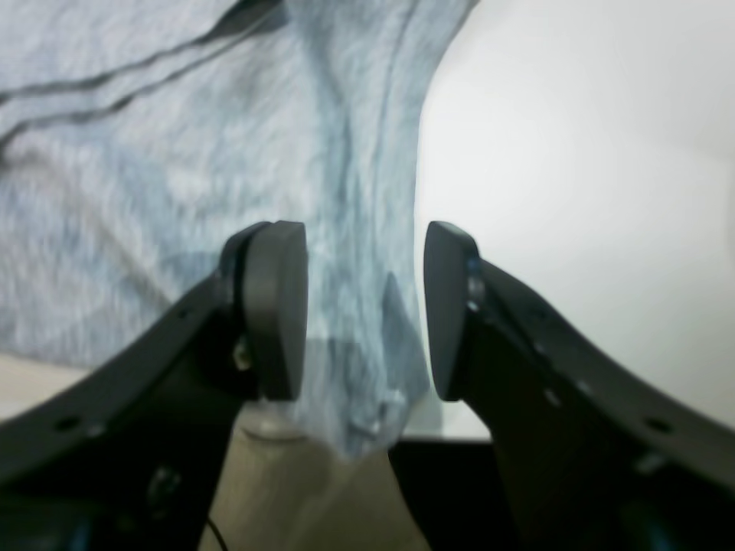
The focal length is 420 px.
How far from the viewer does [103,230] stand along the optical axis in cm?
14.5

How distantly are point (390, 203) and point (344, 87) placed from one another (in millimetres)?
47

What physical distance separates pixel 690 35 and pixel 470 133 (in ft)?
0.400

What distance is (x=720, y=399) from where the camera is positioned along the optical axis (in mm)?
223

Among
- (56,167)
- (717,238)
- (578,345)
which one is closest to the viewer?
(578,345)

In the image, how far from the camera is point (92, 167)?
0.473 feet

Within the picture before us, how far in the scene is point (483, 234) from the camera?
180 millimetres

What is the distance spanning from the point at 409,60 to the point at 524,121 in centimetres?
5.6

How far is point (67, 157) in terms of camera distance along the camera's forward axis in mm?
143

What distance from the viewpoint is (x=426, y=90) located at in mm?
166

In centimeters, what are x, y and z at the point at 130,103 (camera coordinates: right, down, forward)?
(-8.2, -5.9, 14.9)

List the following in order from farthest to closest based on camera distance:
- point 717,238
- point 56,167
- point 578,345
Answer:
point 717,238 > point 56,167 > point 578,345

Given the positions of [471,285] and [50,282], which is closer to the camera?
[471,285]

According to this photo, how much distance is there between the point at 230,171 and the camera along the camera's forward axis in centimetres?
15.4

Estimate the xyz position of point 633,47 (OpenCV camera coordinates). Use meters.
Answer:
(0.120, -0.103, 0.183)

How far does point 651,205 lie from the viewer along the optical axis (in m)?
0.197

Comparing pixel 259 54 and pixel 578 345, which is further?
pixel 259 54

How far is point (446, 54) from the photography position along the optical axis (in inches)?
6.56

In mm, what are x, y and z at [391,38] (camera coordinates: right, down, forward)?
(9, -89, 158)

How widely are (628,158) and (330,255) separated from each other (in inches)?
5.86

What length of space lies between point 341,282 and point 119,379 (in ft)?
0.310

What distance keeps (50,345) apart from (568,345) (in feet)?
0.543

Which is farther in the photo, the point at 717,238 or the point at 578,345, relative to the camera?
the point at 717,238
